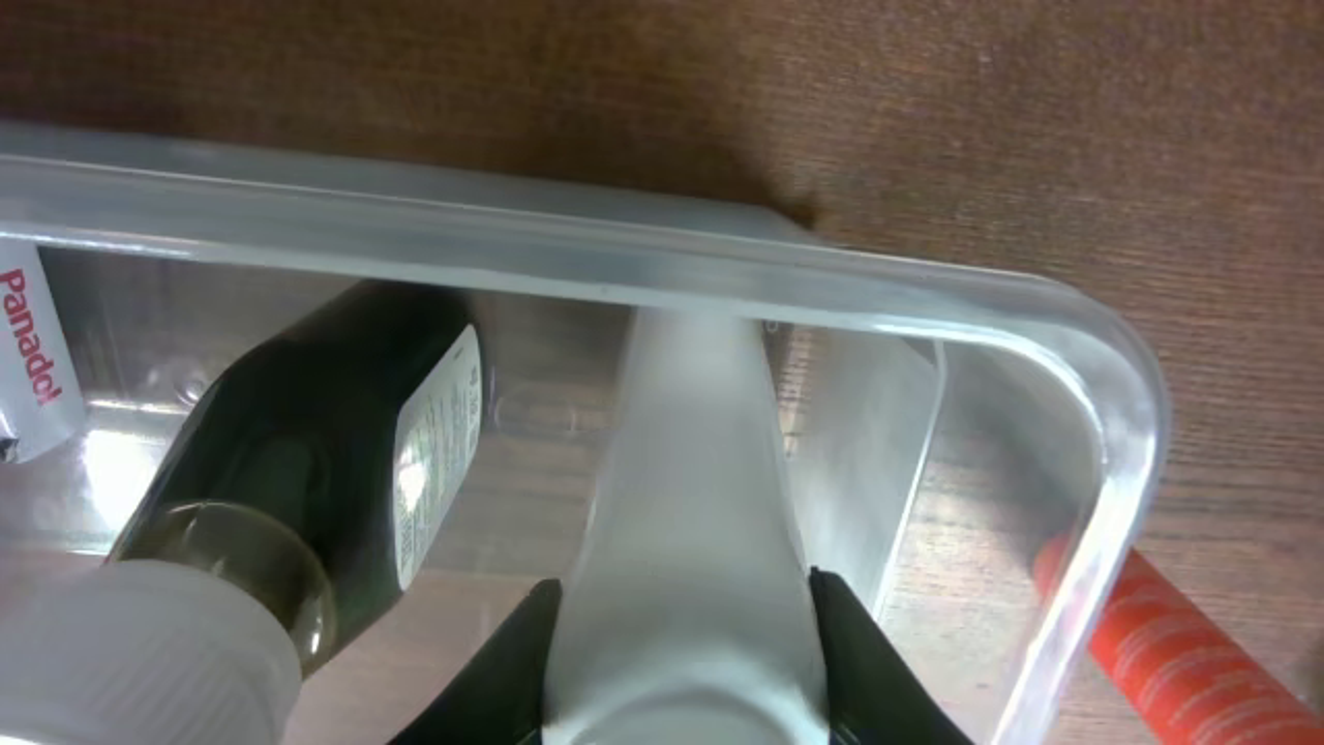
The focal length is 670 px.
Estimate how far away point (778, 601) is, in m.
0.08
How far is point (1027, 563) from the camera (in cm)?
20.1
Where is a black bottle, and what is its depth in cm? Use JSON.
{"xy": [301, 493], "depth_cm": 9.5}
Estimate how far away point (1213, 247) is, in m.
0.17
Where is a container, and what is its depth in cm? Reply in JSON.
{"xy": [245, 220], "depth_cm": 7.2}
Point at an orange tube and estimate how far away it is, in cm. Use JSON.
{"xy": [1207, 696], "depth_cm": 14.4}
